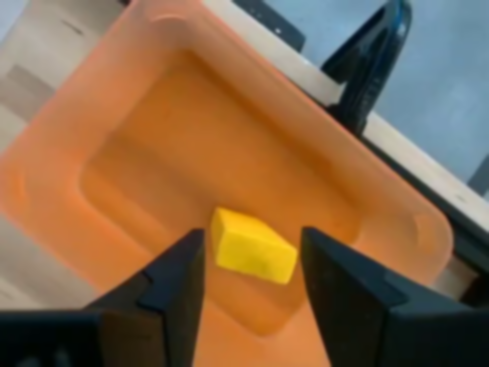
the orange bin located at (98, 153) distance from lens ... 8 inches
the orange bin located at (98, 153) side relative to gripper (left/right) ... left
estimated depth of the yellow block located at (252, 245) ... 5 inches
